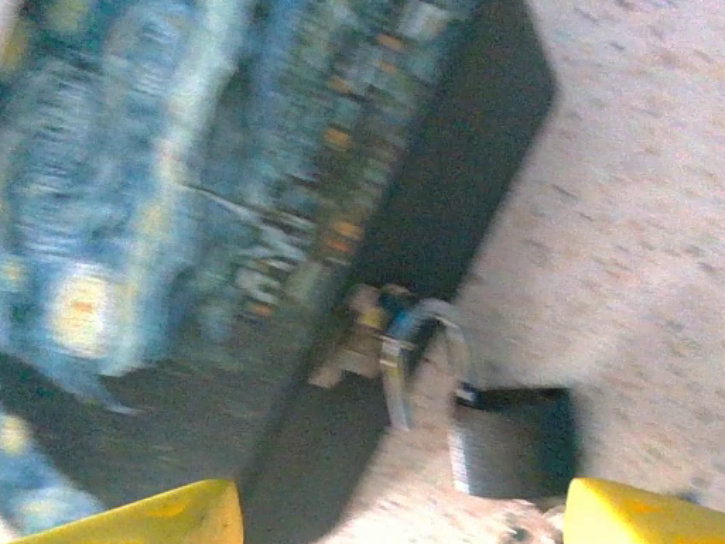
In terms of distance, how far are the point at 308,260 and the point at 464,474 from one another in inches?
3.13

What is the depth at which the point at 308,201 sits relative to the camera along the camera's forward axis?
10.7cm

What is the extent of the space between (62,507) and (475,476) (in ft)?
0.334

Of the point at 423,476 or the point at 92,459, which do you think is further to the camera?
the point at 423,476

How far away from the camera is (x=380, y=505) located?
17.2 centimetres

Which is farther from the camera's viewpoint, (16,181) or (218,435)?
(16,181)

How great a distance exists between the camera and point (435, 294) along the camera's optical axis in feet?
0.490

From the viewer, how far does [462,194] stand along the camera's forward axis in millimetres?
133

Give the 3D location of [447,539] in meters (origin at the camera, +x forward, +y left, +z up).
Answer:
(0.161, -0.026, -0.081)

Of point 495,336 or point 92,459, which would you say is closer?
point 92,459

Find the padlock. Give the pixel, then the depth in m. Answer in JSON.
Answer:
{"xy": [512, 441], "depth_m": 0.139}

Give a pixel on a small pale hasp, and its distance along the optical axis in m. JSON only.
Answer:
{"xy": [356, 346], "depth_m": 0.122}

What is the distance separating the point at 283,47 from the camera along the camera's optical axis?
11.3cm

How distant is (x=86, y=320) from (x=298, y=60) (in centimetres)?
7.6

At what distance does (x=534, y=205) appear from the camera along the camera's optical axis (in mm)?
159

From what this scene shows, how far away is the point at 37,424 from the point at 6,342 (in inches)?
0.93

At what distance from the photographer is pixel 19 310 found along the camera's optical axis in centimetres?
14.3

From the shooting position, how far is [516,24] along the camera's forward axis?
0.117 m

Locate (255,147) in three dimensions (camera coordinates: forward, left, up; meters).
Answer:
(0.113, 0.021, 0.025)
